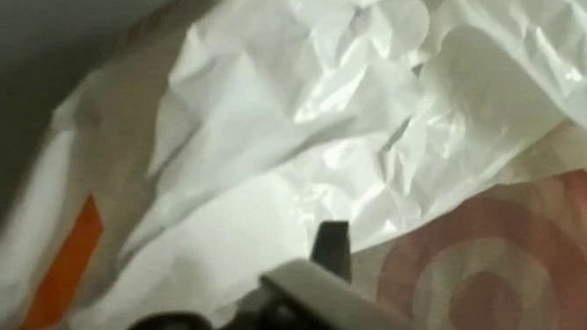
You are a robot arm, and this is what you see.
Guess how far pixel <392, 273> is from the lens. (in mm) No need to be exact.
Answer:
375
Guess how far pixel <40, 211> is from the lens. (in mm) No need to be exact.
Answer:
179
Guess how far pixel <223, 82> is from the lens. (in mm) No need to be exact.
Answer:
166
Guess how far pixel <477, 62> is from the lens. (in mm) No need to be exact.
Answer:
246
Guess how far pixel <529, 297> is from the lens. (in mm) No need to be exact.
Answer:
351
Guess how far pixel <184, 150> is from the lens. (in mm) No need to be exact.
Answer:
163
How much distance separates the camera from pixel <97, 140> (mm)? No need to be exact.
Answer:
179
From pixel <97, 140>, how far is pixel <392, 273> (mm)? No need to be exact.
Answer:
234
